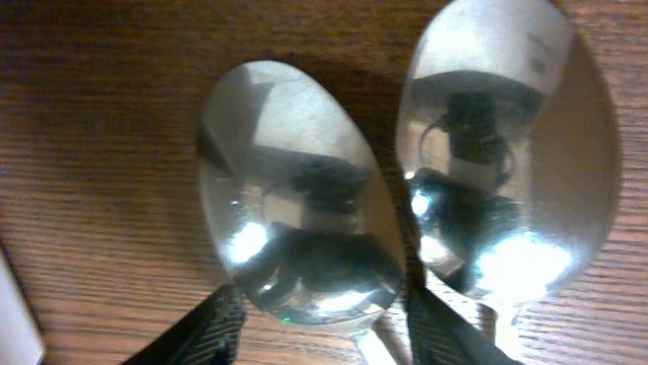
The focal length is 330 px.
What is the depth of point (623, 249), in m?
0.083
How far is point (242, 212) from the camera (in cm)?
7.4
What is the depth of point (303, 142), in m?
0.067
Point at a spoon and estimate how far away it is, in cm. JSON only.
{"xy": [507, 150], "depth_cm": 6.2}
